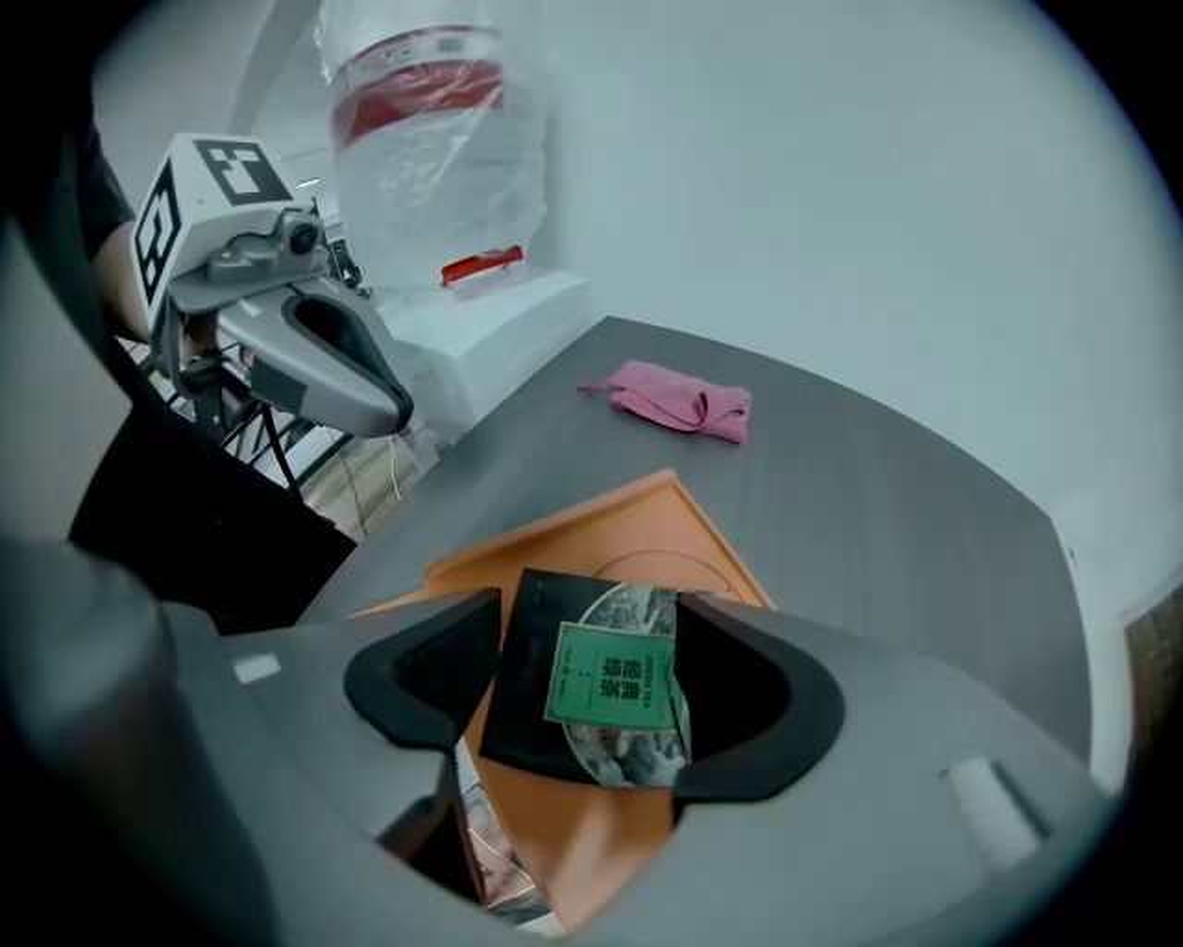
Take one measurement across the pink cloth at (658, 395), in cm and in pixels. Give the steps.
Physical size ≈ 15.7 cm
Endpoints: (605, 380), (748, 420)
Apparent size = √((748 − 605)² + (420 − 380)²) = 148 px
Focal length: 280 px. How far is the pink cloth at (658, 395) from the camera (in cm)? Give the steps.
Depth = focal length × physical size ÷ apparent size = 280 × 15.7 ÷ 148 = 29.7 cm
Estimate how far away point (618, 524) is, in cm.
13.2
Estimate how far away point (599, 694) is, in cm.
8.4
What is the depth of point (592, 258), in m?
0.418
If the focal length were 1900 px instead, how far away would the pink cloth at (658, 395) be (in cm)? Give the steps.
Depth = focal length × physical size ÷ apparent size = 1900 × 15.7 ÷ 148 = 201.6 cm
